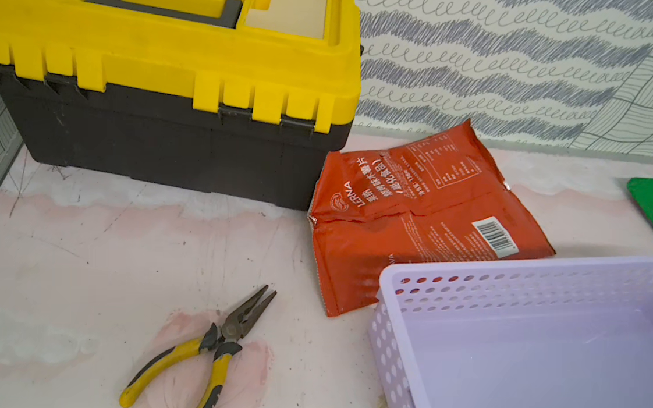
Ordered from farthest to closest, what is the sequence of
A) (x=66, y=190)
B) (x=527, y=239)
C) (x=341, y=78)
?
(x=527, y=239)
(x=66, y=190)
(x=341, y=78)

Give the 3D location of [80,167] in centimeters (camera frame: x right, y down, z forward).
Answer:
(-28.8, -4.1, 42.6)

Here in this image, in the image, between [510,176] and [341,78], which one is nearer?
[341,78]

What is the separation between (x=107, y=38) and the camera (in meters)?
0.313

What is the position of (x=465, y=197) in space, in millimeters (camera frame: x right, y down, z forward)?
(161, -4, 502)

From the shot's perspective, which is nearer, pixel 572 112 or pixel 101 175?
pixel 101 175

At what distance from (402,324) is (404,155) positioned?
0.927ft

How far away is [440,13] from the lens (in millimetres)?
521

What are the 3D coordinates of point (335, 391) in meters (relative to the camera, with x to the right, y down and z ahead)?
(0.007, 0.153, 0.330)

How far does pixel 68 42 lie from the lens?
0.311 meters

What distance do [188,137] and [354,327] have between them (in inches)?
9.42

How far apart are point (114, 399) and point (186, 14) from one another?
306 millimetres

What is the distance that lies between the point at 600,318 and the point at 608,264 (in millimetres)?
91

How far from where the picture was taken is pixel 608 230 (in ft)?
1.809

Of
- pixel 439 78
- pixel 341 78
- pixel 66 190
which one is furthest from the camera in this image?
pixel 439 78

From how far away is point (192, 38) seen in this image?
31.9cm

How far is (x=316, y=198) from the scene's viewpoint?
422mm

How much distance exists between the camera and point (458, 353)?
0.380 m

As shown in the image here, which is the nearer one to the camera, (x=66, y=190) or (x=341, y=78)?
(x=341, y=78)

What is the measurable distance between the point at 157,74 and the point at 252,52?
0.082 m

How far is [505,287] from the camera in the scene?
1.244 feet

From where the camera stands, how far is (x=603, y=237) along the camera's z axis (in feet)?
1.772

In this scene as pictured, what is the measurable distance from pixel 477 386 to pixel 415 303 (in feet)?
0.287
